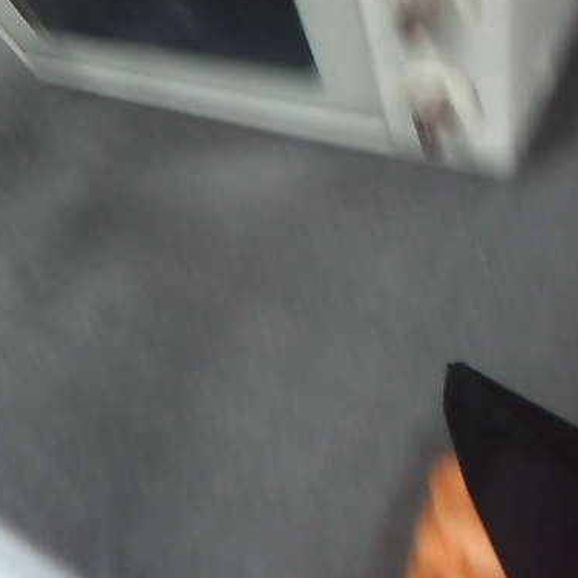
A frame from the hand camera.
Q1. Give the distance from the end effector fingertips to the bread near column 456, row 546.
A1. About 230 mm.

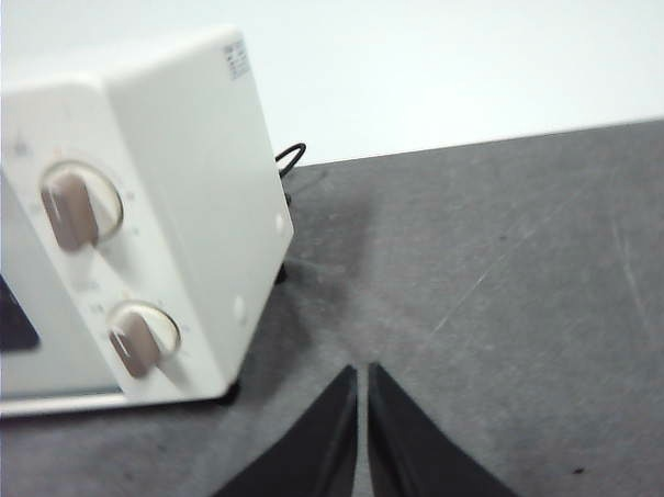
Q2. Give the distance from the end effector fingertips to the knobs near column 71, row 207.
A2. About 165 mm.

